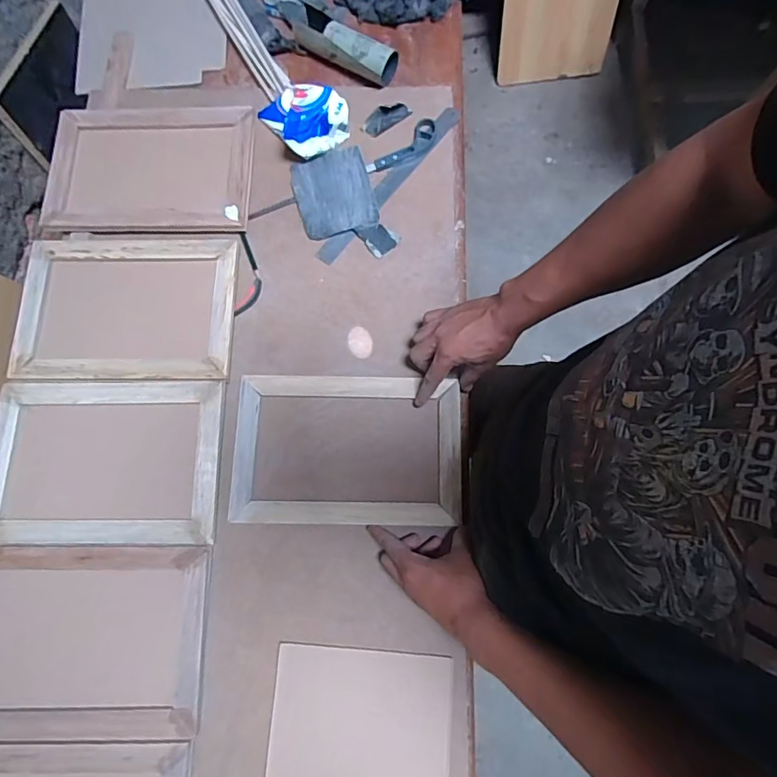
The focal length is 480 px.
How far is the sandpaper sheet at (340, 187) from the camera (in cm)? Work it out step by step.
Edge pixels: (328, 151), (353, 230)
True size ≈ 12.5 cm
Apparent size = √((353 − 328)² + (230 − 151)²) = 83 px
Distance = focal length × true size ÷ apparent size = 480 × 12.5 ÷ 83 = 72.3 cm
